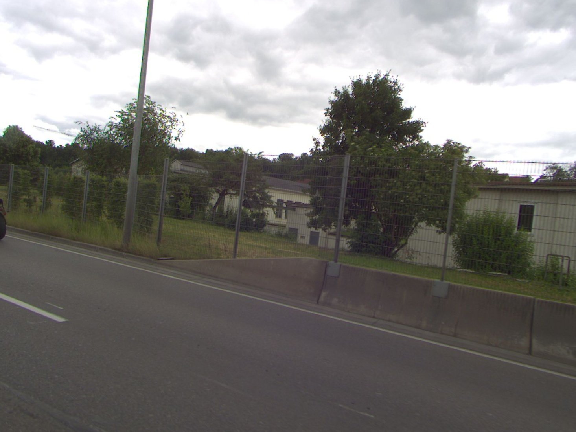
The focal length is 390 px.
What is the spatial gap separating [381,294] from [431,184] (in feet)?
26.5

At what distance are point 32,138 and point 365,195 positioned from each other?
219 feet

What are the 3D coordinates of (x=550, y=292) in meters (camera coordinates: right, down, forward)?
(6.78, 1.90, 10.04)

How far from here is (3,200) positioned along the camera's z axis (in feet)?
32.8

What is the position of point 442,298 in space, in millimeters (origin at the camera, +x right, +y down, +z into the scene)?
(2645, 1358, 6641)

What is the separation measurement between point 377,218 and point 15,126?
223 feet

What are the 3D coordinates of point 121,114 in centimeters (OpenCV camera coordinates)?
(-1809, -1054, 4213)

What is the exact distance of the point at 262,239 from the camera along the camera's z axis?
18.0m

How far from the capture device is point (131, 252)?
33.5ft

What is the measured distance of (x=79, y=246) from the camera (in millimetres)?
10911

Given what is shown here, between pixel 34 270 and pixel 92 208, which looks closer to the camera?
pixel 34 270

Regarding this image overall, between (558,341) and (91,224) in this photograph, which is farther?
(91,224)

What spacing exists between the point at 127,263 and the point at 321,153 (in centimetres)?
1072

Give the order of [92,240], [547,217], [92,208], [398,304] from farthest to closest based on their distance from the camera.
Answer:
[547,217] → [92,208] → [92,240] → [398,304]

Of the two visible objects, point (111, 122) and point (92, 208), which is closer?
point (92, 208)

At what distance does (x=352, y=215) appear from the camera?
18711 millimetres

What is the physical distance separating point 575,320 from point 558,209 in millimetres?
16633

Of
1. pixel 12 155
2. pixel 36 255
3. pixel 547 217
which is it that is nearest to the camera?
pixel 36 255

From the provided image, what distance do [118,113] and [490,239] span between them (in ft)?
133

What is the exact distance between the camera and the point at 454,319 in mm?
6450

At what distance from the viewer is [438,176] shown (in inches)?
549

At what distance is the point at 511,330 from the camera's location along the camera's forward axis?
6076mm

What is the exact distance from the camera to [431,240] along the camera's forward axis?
80.1ft
